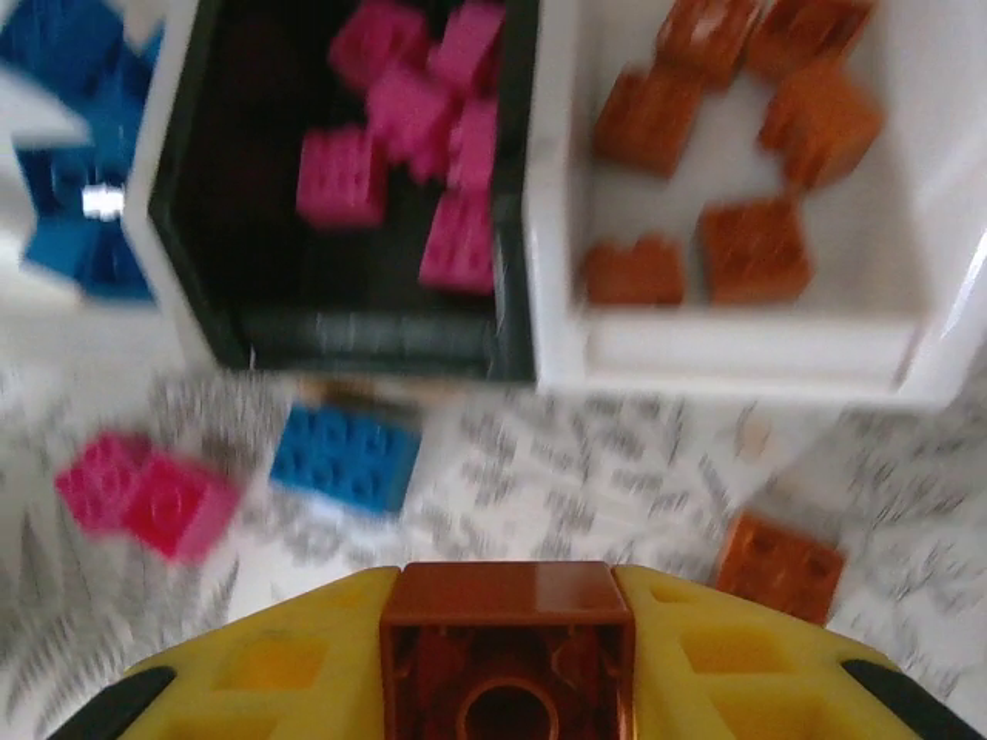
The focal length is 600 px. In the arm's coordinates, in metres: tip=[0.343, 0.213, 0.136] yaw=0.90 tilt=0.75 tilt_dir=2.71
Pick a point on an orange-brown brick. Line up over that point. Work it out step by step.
Orange-brown brick: at (506, 626)
Going straight down, the gripper lands at: (505, 598)
Offset right in the picture ≈ 0.004 m
Offset up in the picture ≈ -0.002 m
Picture right, in the arm's axes = (cos(yaw), sin(yaw)) = (cos(0.90), sin(0.90)) = (0.622, 0.783)
Picture up, in the arm's axes = (-sin(yaw), cos(yaw)) = (-0.783, 0.622)
Move = offset right · picture right + offset up · picture up = 0.004 · (0.622, 0.783) + (-0.002) · (-0.783, 0.622) = (0.004, 0.002) m
New position = tip + move = (0.343, 0.213) + (0.004, 0.002) = (0.347, 0.215) m
Length of the move = √(0.004² + 0.002²) = 0.004 m
Lined up before moving (within 0.02 m)? 0.004 < 0.02, so yes
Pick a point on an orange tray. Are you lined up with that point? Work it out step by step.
Orange tray: at (725, 343)
Going straight down, the gripper lands at: (505, 598)
Offset right in the picture ≈ 0.051 m
Offset up in the picture ≈ 0.063 m
Picture right, in the arm's axes = (cos(yaw), sin(yaw)) = (cos(0.90), sin(0.90)) = (0.622, 0.783)
Picture up, in the arm's axes = (-sin(yaw), cos(yaw)) = (-0.783, 0.622)
Move = offset right · picture right + offset up · picture up = 0.051 · (0.622, 0.783) + 0.063 · (-0.783, 0.622) = (-0.018, 0.079) m
New position = tip + move = (0.343, 0.213) + (-0.018, 0.079) = (0.325, 0.292) m
Length of the move = √((-0.018)² + 0.079²) = 0.081 m
Lined up (within 0.02 m)? 0.081 ≥ 0.02, so no
